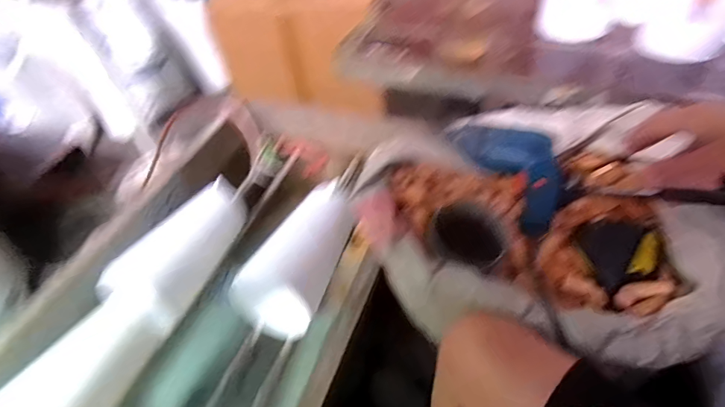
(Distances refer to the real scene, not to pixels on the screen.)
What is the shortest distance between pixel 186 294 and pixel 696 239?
2.355 ft

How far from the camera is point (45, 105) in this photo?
1606 millimetres

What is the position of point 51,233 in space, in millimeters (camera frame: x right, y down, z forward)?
(-1014, 98, 1393)

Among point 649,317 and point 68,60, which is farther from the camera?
point 68,60

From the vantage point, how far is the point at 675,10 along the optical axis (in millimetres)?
807

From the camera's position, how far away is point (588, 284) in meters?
0.537

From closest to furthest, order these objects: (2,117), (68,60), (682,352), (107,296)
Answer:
(682,352)
(107,296)
(2,117)
(68,60)

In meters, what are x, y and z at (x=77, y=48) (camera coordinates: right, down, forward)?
(-1.114, -0.607, 1.670)

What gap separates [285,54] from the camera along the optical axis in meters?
1.133

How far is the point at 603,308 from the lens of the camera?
517mm

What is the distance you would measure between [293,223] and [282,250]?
0.171 feet

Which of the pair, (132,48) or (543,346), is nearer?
(543,346)

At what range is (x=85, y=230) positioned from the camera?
1.471m

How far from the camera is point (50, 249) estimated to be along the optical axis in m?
1.372

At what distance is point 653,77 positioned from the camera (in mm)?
768

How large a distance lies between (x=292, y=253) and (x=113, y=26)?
4.997ft

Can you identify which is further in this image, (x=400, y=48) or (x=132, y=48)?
(x=132, y=48)

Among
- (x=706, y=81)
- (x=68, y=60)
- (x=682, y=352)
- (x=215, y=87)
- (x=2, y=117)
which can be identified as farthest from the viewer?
(x=215, y=87)

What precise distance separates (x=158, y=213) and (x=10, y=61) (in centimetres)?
121.9

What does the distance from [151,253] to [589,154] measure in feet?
2.344

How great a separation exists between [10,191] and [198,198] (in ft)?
3.330

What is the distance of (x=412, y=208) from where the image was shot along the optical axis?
0.638 m

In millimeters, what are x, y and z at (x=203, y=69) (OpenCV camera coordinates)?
(-704, -592, 1891)
